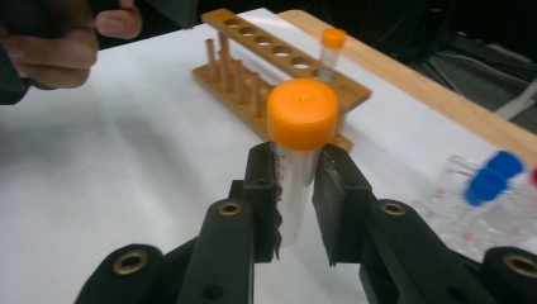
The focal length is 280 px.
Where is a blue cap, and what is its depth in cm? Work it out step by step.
Position in the image: (486, 185)
Edges: (468, 202), (499, 172)
Size in the image = sqrt((499 - 468)^2 + (202 - 172)^2) = 43 px
True size ≈ 2.3 cm
Depth = focal length * true size / size in the image = 280 * 2.3 / 43 = 15.0 cm
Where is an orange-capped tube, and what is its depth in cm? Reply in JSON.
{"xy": [303, 109], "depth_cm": 6.5}
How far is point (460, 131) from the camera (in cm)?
34.5
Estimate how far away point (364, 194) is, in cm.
7.3
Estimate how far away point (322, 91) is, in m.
0.07
